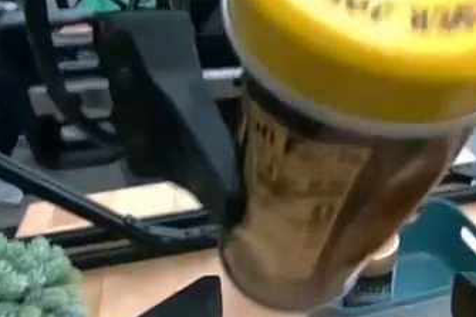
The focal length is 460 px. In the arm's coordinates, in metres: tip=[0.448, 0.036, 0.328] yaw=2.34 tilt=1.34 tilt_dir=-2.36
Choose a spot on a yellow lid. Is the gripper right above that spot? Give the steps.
Yellow lid: at (384, 29)
Spot straight below the gripper: (334, 300)
Offset right in the picture ~ 0.006 m
Offset up in the picture ~ -0.018 m, ignoring height (the point only appears above the landing spot because of the viewpoint)
Picture right, in the arm's axes = (cos(yaw), sin(yaw)) = (cos(2.34), sin(2.34)) = (-0.696, 0.718)
Picture up, in the arm's axes = (-sin(yaw), cos(yaw)) = (-0.718, -0.696)
Move = offset right * picture right + offset up * picture up = 0.006 * (-0.696, 0.718) + (-0.018) * (-0.718, -0.696) = (0.009, 0.017) m
Goal = tip + move = (0.448, 0.036) + (0.009, 0.017) = (0.457, 0.053) m
Length of the move = sqrt(0.009**2 + 0.017**2) = 0.019 m
Lined up (within 0.02 m)? 0.019 < 0.02, so yes
